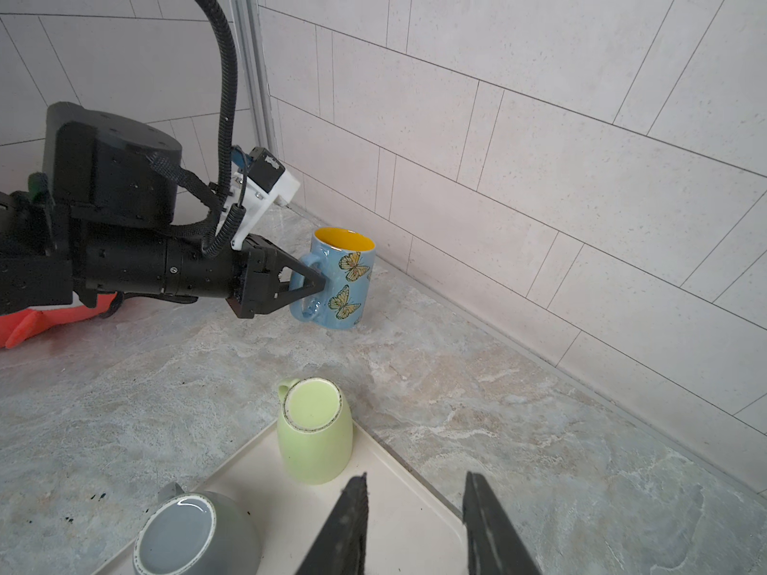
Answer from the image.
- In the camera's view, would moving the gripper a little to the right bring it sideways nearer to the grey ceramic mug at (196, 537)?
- No.
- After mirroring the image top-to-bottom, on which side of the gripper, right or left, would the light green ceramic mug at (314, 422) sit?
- Left.
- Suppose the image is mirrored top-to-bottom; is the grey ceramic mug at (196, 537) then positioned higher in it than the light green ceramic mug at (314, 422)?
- Yes.
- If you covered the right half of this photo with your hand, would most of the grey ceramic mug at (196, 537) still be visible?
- Yes.
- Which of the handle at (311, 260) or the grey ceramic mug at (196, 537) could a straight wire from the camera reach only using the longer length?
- The handle.
